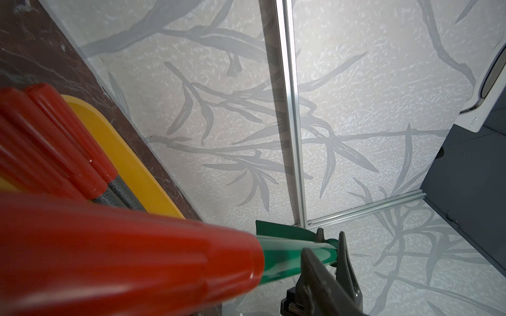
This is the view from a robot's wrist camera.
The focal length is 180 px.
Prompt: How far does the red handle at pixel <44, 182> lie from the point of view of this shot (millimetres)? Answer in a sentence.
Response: The depth of the red handle at pixel <44, 182> is 149 millimeters.

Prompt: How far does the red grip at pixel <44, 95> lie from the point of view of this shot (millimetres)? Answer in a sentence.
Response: The depth of the red grip at pixel <44, 95> is 156 millimeters.

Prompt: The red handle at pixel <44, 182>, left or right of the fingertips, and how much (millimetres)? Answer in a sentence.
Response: The lateral shift required before the jaws line up with the red handle at pixel <44, 182> is 174 millimeters to the left.

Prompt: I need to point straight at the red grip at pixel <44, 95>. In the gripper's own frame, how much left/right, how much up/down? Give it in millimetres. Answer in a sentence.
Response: It's 183 millimeters to the left and 63 millimeters up in the gripper's frame.

